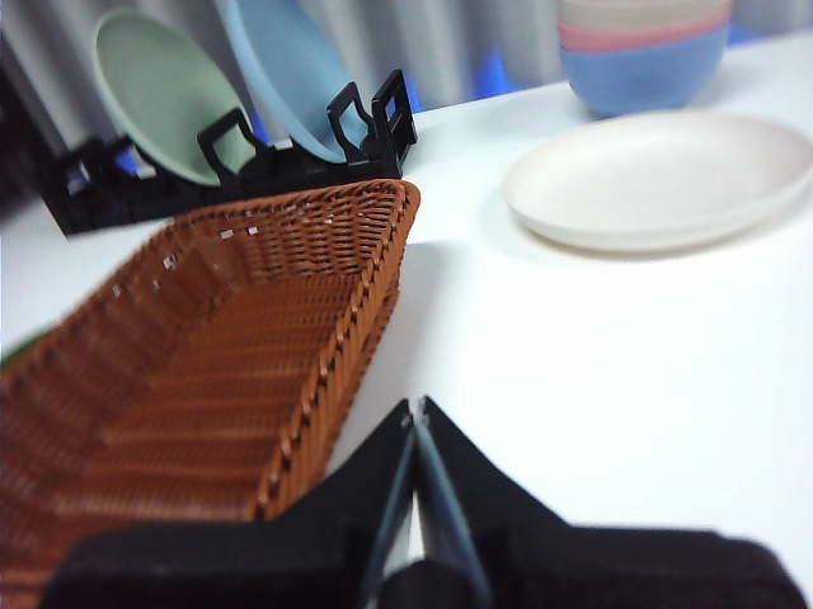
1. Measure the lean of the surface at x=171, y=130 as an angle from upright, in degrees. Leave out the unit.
24
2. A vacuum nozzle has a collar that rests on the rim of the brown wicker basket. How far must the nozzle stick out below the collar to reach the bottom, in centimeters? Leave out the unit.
6
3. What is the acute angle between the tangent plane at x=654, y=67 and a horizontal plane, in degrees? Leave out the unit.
76
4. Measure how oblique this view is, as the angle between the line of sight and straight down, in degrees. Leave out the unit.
58
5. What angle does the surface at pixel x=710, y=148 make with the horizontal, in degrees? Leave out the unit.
19
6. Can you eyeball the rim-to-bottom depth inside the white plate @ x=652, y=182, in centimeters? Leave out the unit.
2
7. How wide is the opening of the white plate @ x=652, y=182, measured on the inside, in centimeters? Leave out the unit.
19
